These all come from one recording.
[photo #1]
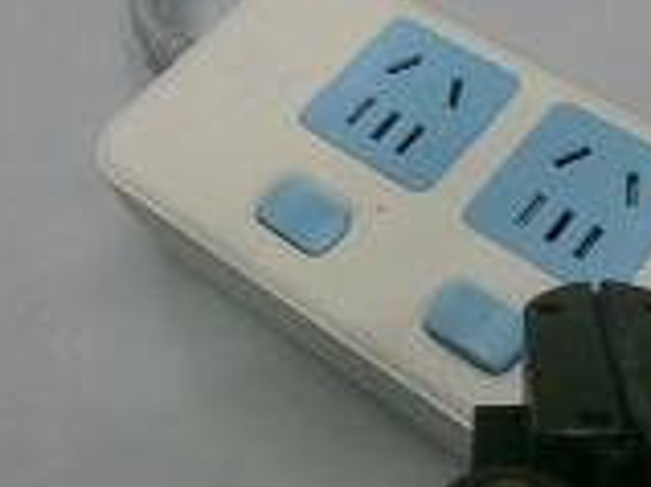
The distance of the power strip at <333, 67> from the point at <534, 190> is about 0.053 meters.
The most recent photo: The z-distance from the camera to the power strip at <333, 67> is 0.191 meters.
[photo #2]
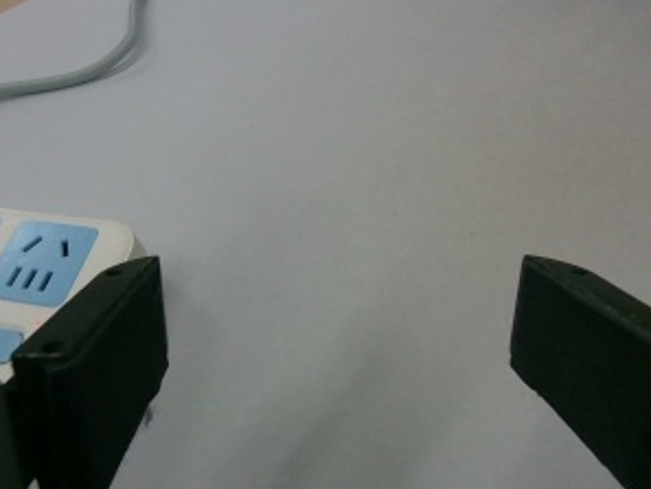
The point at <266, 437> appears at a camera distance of 0.161 meters.
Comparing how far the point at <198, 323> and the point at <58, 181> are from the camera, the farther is the point at <58, 181>.
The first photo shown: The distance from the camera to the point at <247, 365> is 0.194 meters.
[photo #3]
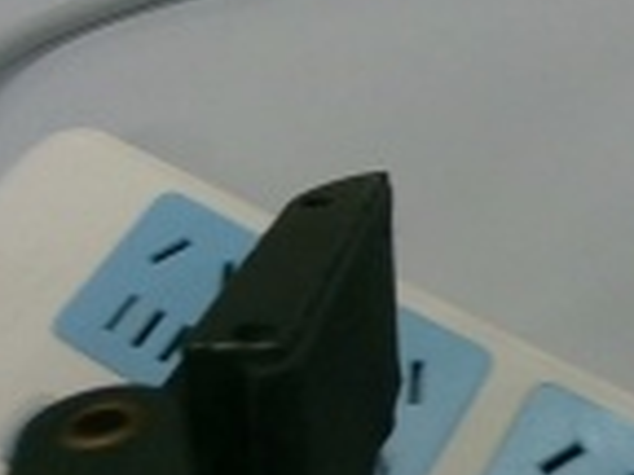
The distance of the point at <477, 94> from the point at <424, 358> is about 0.085 meters.
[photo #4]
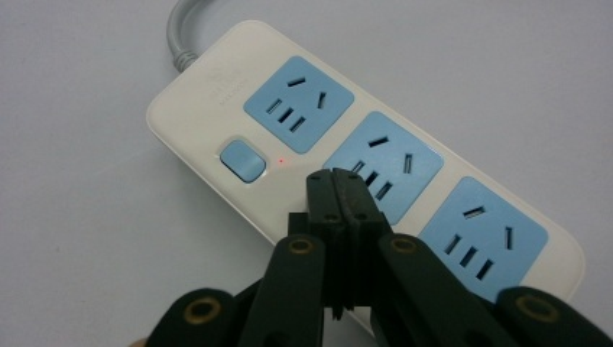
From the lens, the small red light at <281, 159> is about 0.120 meters away.
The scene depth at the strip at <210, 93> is 0.132 meters.
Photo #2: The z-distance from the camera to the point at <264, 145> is 0.244 meters.
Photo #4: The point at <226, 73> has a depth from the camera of 0.134 meters.
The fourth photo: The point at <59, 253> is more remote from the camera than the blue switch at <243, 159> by 0.022 meters.
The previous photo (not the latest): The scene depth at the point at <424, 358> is 0.168 meters.
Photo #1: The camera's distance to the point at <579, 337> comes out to 0.101 meters.
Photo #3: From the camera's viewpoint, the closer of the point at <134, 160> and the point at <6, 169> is the point at <134, 160>.
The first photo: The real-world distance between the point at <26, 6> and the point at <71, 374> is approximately 0.114 meters.
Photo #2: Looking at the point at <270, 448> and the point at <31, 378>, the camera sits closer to the point at <31, 378>.
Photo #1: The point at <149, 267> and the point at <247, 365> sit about 0.035 meters from each other.
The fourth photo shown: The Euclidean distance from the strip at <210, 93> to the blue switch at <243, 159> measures 0.034 meters.
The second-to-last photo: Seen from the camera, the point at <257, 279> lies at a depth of 0.085 meters.
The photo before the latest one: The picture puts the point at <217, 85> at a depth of 0.251 meters.
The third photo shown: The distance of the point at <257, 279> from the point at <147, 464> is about 0.020 meters.
